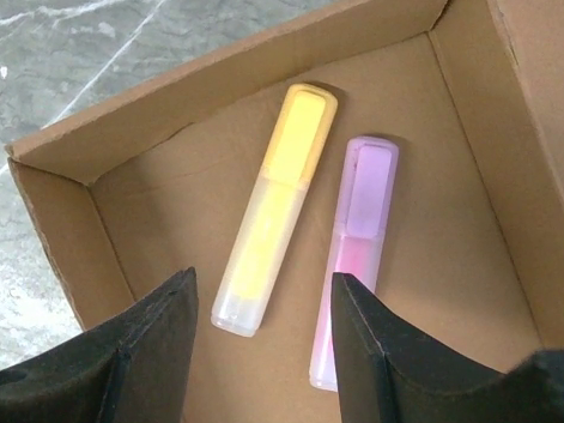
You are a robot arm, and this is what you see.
1. Width across the yellow marker at [308, 106], please. I need it in inches.
I'd estimate 0.9 inches.
2. If you stretched a string from the yellow marker at [308, 106] straight to the purple marker at [371, 153], how long would it be, in inches?
Roughly 1.4 inches in a straight line.
3. The purple marker at [371, 153] and the box: which one is nearer to the camera?
It's the box.
